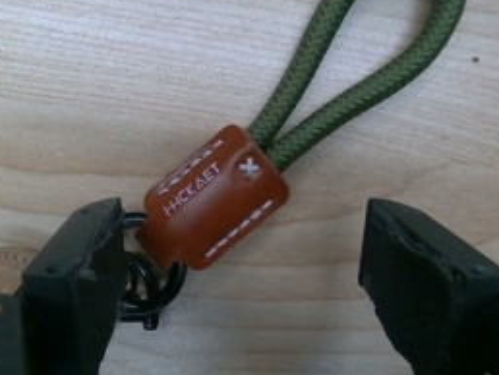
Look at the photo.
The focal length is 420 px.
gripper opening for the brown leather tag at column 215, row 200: 2.4 cm
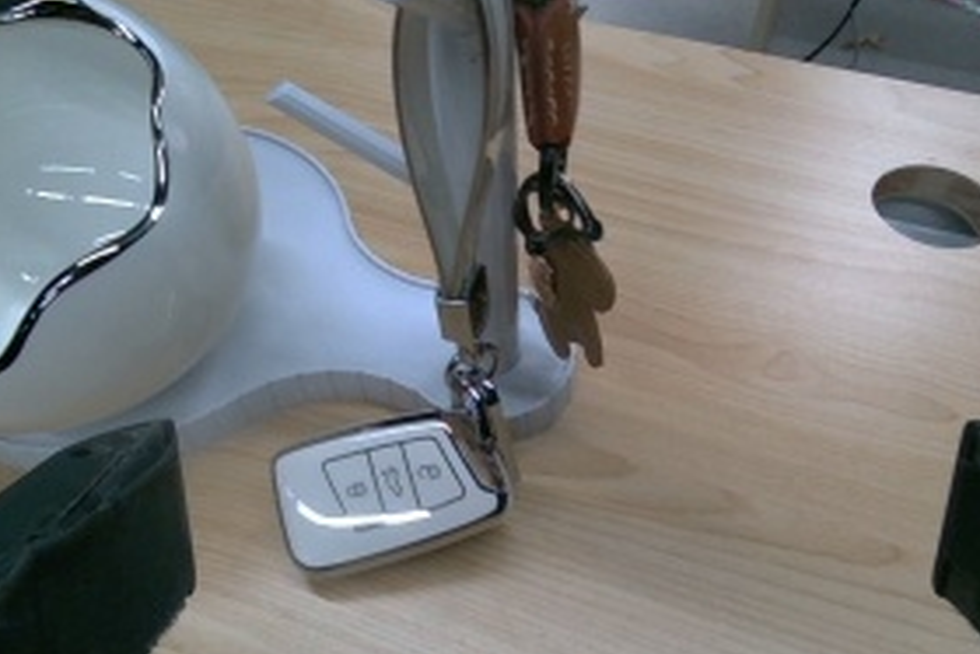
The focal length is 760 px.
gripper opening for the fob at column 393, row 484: 3.8 cm
